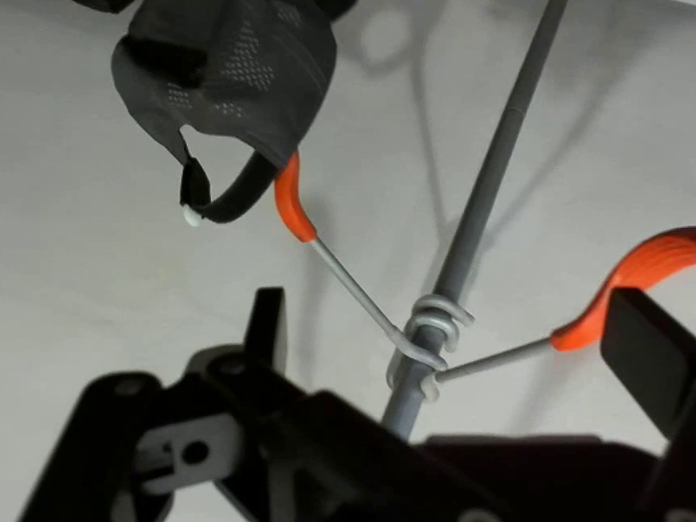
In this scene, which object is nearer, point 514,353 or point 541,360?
point 514,353

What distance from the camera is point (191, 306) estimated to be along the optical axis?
2.426 ft

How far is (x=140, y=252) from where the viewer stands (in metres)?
0.784

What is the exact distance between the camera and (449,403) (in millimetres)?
679

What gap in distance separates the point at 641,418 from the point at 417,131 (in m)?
0.518

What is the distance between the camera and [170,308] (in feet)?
2.414

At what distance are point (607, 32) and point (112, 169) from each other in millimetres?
914

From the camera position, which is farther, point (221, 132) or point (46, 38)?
point (46, 38)

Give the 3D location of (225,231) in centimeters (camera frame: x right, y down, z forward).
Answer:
(-16.9, -4.0, 80.8)

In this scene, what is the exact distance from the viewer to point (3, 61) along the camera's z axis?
39.61 inches

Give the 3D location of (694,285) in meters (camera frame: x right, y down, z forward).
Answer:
(0.454, 0.032, 0.779)

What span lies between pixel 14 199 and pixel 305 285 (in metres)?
0.442

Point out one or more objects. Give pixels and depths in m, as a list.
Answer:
- dark grey cap (239, 71): 0.317 m
- bare orange hook (680, 249): 0.289 m
- orange-tipped hook (289, 199): 0.384 m

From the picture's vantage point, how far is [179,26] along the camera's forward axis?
1.120 ft

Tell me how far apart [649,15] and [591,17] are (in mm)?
113

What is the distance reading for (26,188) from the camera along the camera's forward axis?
0.843 metres

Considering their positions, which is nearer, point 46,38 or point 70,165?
point 70,165

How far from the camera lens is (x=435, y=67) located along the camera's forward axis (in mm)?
1033
